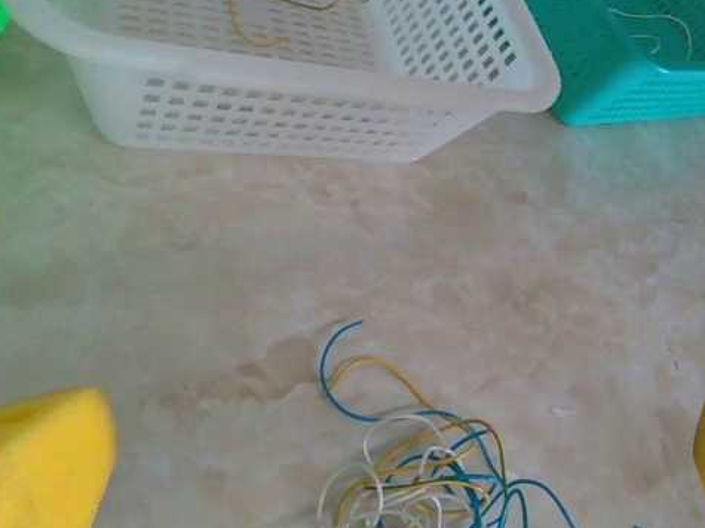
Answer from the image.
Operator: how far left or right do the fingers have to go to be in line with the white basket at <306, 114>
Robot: 5 cm to the left
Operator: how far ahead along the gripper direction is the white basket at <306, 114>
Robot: 21 cm
